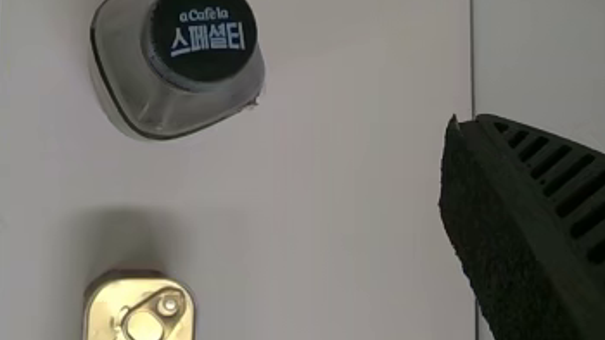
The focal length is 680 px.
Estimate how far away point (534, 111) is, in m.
0.399
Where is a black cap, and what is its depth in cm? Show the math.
Location: (203, 35)
Opposite edges: (149, 31), (256, 31)
Size in the image = 256 − 149 = 107 px
Real size ≈ 3.8 cm
Distance from the camera = focal length × real size / size in the image = 680 × 3.8 / 107 = 24.1 cm
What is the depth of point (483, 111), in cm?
44.6
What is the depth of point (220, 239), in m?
0.398
